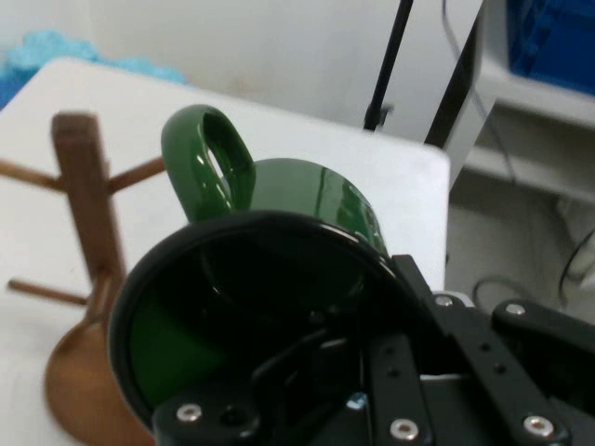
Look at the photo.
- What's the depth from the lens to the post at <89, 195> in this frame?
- 314 millimetres.
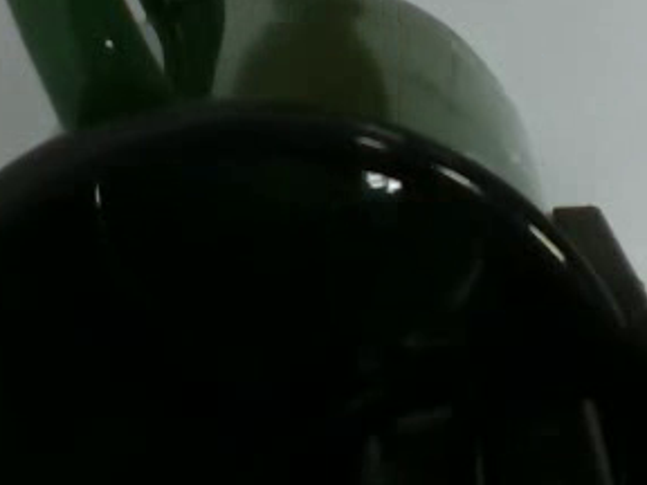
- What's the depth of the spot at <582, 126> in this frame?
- 335 millimetres.
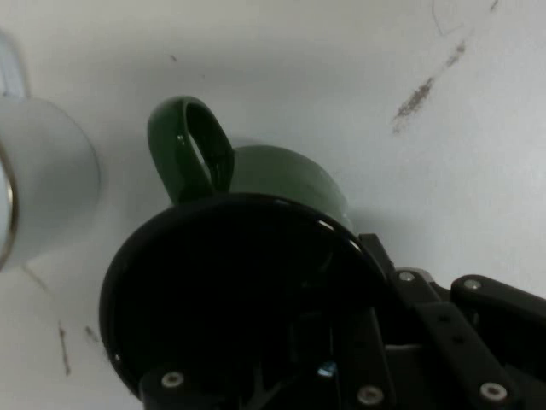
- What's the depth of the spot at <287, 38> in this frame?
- 239 millimetres.
